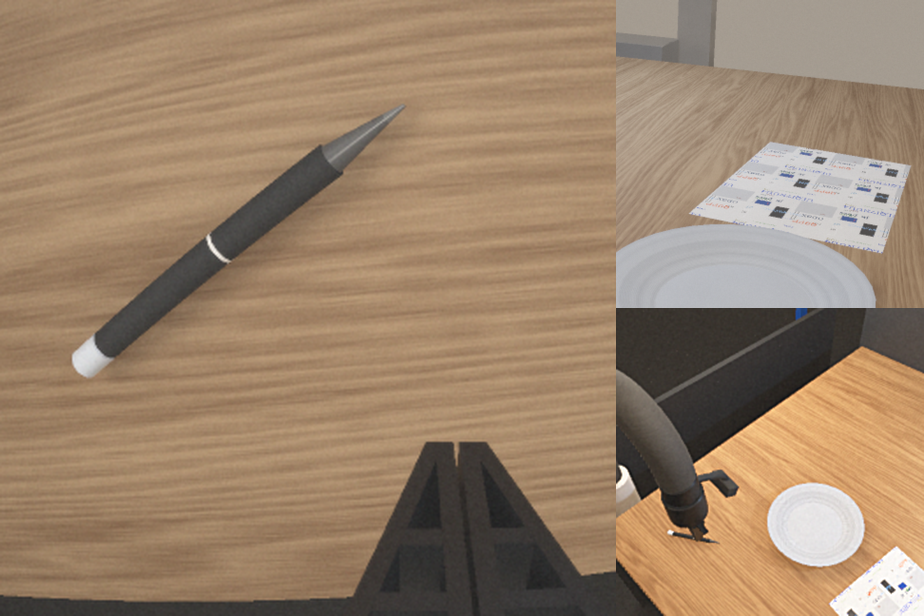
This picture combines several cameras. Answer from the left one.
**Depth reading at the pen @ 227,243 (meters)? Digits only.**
0.188

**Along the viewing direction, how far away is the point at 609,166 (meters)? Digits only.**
0.175

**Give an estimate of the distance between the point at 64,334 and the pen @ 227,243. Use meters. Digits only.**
0.070

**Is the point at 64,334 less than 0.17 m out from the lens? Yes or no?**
No

